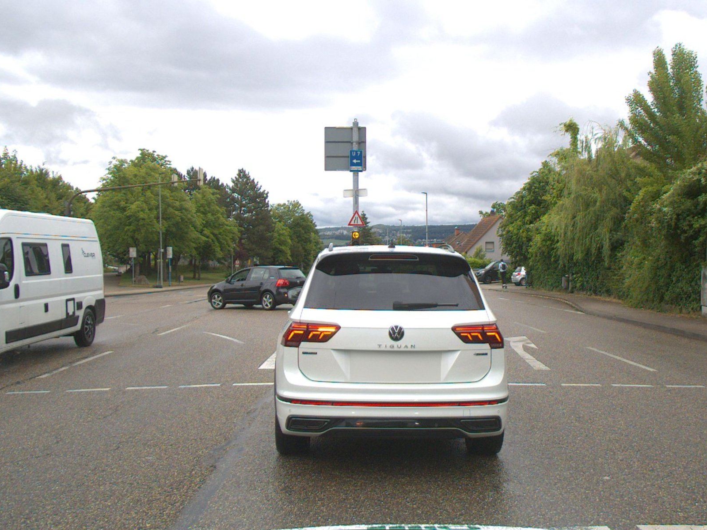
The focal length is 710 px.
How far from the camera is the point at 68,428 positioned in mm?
6926

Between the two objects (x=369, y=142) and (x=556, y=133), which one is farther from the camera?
(x=556, y=133)

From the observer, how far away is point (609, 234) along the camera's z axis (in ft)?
95.4

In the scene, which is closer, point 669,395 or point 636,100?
point 669,395

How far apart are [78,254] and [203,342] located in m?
2.87

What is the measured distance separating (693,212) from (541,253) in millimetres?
21881

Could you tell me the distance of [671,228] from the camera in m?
19.4

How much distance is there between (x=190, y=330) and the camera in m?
17.4

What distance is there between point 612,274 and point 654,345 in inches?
771

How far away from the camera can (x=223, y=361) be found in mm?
11597

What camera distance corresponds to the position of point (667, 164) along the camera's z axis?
22291 mm

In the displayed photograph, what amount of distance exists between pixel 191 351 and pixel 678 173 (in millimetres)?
16107

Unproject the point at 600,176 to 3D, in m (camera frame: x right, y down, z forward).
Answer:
(10.13, -3.49, 28.82)

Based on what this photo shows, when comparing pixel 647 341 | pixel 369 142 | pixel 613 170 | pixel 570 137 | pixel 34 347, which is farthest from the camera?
pixel 570 137

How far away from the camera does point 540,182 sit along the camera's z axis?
4644cm

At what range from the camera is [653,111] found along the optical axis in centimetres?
2210

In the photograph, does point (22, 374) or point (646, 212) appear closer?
point (22, 374)

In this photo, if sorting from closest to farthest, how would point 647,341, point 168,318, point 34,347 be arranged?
1. point 34,347
2. point 647,341
3. point 168,318

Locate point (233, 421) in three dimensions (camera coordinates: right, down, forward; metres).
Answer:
(-1.17, 1.45, 7.01)

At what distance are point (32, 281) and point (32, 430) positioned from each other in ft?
18.7

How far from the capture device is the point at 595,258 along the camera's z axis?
113 ft

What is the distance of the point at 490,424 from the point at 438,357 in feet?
1.83

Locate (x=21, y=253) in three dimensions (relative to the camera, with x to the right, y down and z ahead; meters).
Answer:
(-5.26, -0.17, 11.57)
